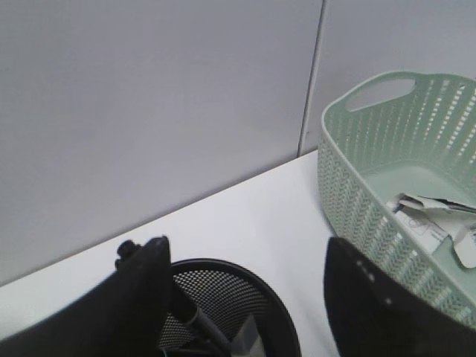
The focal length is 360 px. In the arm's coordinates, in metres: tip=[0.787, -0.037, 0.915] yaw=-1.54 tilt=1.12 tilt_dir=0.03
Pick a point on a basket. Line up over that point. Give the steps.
Basket: pixel (409, 143)
Where the gripper would land: (243, 331)
Gap right in the picture ≈ 0.152 m
Gap up in the picture ≈ 0.188 m
Picture right, in the arm's axes = (cos(yaw), sin(yaw)) = (cos(-1.54), sin(-1.54)) = (0.031, -1.000)
Picture up, in the arm's axes = (-sin(yaw), cos(yaw)) = (1.000, 0.031)
Move = gap right × picture right + gap up × picture up = 0.152 × (0.031, -1.000) + 0.188 × (1.000, 0.031) = (0.193, -0.146) m
New position = tip + move = (0.787, -0.037) + (0.193, -0.146) = (0.980, -0.183) m
Distance to move = √(0.193² + (-0.146)²) = 0.242 m
Lined up before the move (within 0.02 m)? 0.242 ≥ 0.02, so no
